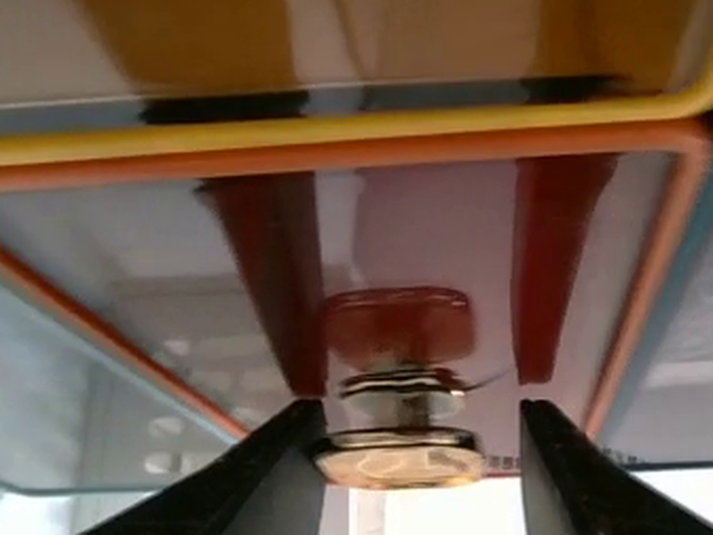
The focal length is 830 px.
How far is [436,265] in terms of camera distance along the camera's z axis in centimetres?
9.4

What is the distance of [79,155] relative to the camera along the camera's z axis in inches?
2.80

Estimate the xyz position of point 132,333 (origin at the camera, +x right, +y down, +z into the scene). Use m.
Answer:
(-0.029, 0.009, 0.113)

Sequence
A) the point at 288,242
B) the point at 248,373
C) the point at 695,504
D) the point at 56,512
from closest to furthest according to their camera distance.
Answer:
the point at 288,242
the point at 248,373
the point at 56,512
the point at 695,504

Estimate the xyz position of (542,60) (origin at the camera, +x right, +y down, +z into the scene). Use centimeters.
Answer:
(1.4, -1.5, 6.1)

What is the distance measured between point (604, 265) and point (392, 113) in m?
0.037

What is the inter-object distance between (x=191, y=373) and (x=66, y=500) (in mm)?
159

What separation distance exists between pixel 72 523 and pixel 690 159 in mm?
245

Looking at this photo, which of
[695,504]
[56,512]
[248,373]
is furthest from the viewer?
[695,504]

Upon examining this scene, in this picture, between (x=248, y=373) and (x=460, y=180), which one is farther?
(x=248, y=373)

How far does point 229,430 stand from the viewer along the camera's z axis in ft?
0.517

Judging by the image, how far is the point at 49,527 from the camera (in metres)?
0.253

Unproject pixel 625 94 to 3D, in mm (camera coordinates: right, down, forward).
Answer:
(20, -13, 62)

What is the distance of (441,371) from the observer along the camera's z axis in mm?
128

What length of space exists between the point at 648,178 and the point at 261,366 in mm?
71

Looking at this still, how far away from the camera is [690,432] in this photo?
179mm

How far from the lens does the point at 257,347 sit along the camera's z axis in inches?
4.69

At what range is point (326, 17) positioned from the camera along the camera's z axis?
0.061m

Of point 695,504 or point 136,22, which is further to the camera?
point 695,504

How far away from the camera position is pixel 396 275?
0.097 meters

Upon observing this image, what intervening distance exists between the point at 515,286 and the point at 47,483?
17.2 cm

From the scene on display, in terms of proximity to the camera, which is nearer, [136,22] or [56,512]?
[136,22]

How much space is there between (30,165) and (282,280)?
0.033 meters
